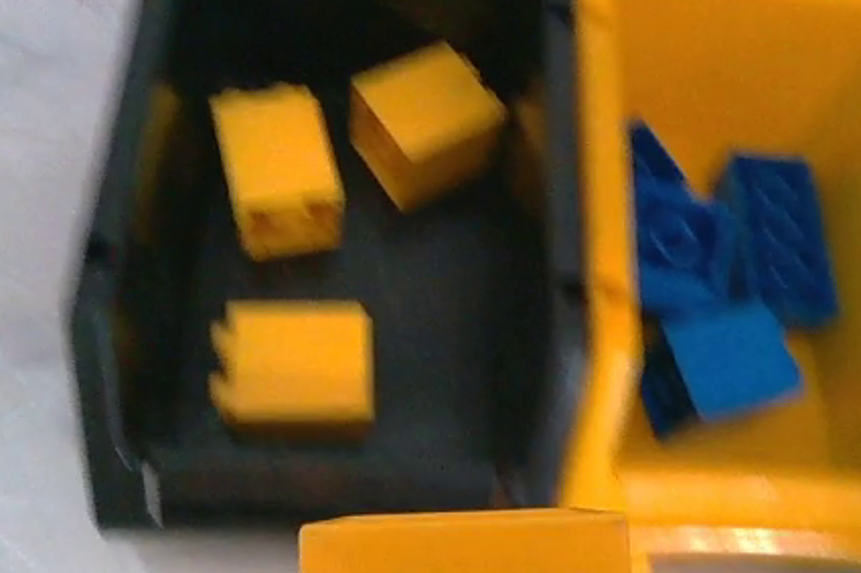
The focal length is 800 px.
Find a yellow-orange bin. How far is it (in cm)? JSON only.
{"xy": [730, 55], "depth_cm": 26.1}
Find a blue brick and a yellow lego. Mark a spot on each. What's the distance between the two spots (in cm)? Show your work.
Blue brick: at (770, 193), depth ≈ 28.5 cm
Yellow lego: at (424, 116), depth ≈ 26.0 cm
Difference across the image ≈ 12.5 cm
Depth difference = 28.5 − 26.0 = 2.5 cm
Total distance = √(difference across the image² + depth difference²) = √(12.5² + 2.5²) = 12.7 cm
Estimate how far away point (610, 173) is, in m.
0.209
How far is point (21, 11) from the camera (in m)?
0.288
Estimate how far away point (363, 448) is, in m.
0.250
